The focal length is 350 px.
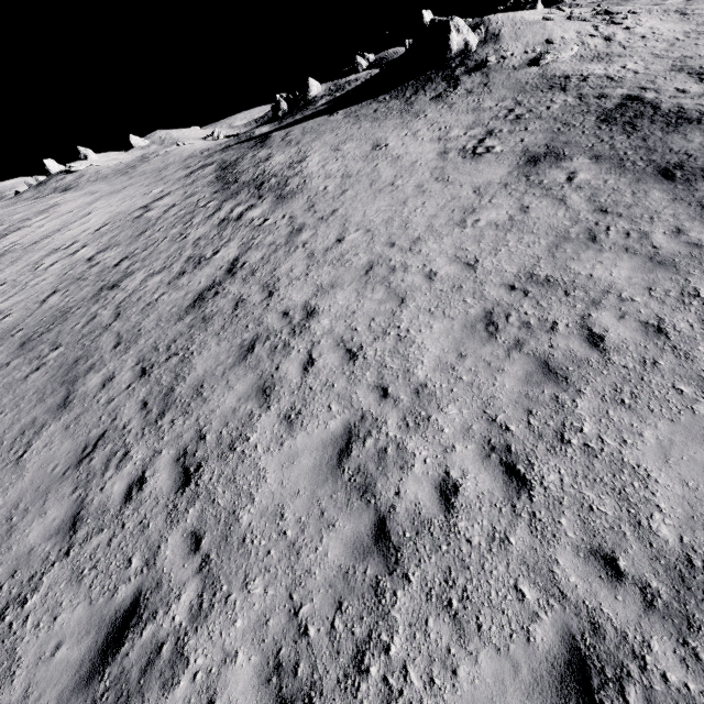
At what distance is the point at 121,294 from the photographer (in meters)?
13.3

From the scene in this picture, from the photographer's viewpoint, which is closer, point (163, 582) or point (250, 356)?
point (163, 582)

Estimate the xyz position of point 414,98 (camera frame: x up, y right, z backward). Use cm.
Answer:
(1723, 422, -2392)

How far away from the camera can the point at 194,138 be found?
79.2 meters

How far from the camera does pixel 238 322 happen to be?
397 inches

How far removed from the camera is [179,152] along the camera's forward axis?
130ft

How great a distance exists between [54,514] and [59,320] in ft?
29.6

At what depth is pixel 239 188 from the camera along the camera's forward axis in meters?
19.4

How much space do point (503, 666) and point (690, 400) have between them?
472 centimetres

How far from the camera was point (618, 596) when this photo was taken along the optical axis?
13.1ft

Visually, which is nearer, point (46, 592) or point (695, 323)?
point (46, 592)

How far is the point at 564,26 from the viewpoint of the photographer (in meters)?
23.8

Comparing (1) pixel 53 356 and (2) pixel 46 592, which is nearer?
(2) pixel 46 592

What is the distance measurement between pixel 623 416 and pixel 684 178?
29.4ft

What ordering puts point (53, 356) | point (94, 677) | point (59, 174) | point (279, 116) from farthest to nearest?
point (279, 116), point (59, 174), point (53, 356), point (94, 677)

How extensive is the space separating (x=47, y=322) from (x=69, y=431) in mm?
7061

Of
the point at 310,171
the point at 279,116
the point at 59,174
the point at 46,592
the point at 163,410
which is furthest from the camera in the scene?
the point at 279,116

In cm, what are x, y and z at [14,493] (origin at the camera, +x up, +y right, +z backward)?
(-297, -709, -741)

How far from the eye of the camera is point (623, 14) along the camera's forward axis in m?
23.5

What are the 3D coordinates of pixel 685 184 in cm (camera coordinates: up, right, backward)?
(462, 920, -970)

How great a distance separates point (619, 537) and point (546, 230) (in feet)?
26.2

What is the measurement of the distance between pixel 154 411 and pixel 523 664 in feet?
26.5

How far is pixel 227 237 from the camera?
48.8 ft
